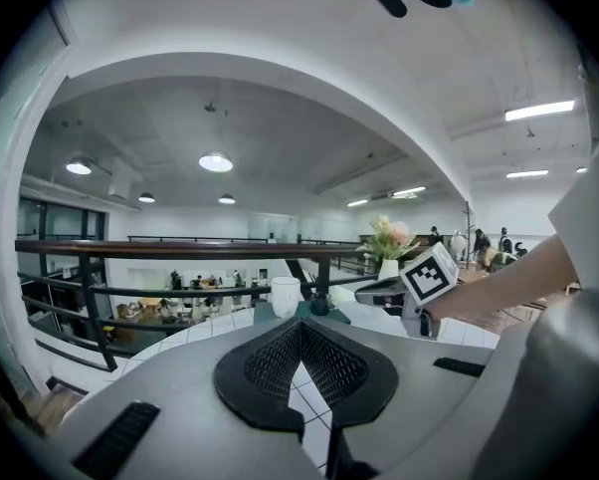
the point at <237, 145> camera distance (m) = 3.090
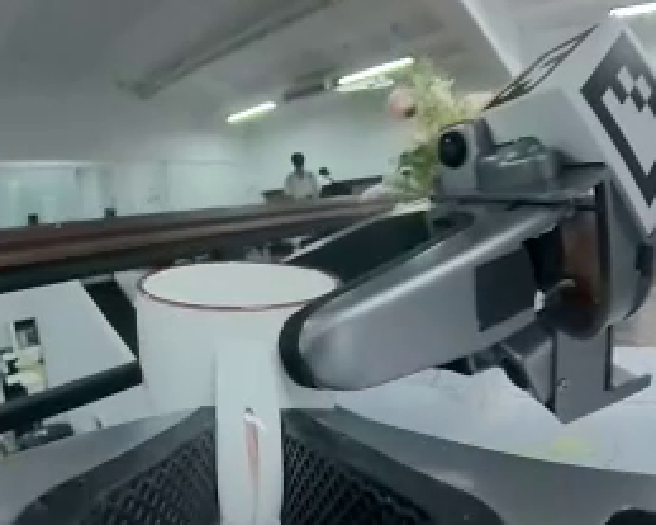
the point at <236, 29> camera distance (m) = 3.986
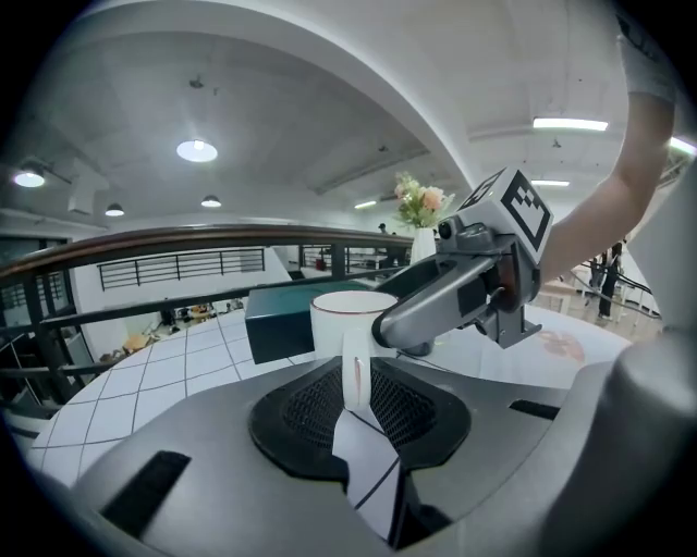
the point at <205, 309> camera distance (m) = 5.125
